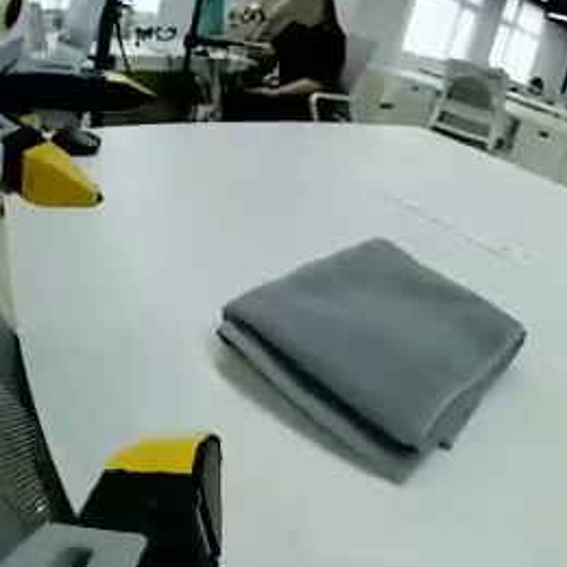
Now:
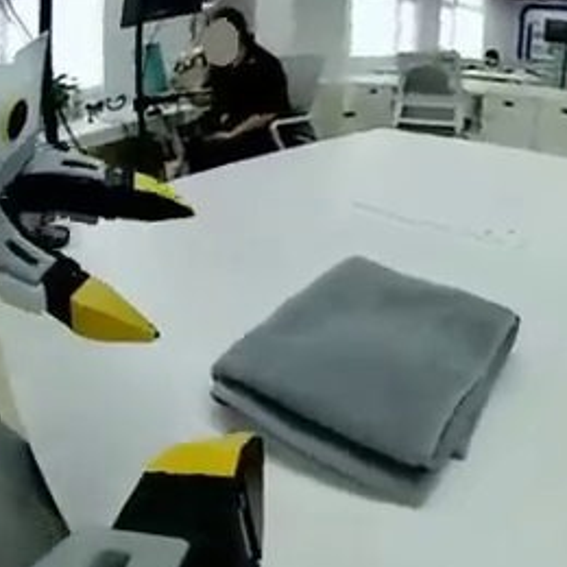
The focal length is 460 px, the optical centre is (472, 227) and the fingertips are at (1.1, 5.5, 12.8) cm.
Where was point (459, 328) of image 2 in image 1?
[468, 328]
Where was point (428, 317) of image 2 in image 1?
[441, 311]
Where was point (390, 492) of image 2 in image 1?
[378, 465]
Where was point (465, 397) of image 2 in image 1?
[464, 393]
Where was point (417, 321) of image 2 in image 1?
[430, 312]
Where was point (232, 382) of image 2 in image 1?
[242, 325]
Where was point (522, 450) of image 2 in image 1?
[506, 455]
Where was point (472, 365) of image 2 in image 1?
[474, 365]
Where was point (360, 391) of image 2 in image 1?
[366, 363]
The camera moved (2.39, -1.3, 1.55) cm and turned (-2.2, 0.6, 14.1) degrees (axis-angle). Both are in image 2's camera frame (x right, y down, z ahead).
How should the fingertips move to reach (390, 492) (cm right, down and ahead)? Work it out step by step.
Same point in image 1: (378, 465)
Lens distortion: too large to triangulate
Estimated depth ≈ 24.4 cm
Right of the camera ≈ -5.0 cm
Down from the camera ≈ 16.1 cm
From the fingertips = (right, down, depth) - fingertips = (-5.0, 16.1, 24.4) - (1.1, 5.5, 12.8) = (-6.1, 10.6, 11.6) cm
Would closing now pinch that exact spot? no
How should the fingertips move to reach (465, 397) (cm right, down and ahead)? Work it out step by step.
Same point in image 1: (464, 393)
Lens distortion: too large to triangulate
Estimated depth ≈ 30.4 cm
Right of the camera ≈ -0.5 cm
Down from the camera ≈ 11.8 cm
From the fingertips = (right, down, depth) - fingertips = (-0.5, 11.8, 30.4) - (1.1, 5.5, 12.8) = (-1.6, 6.3, 17.6) cm
Would closing now pinch that exact spot? no
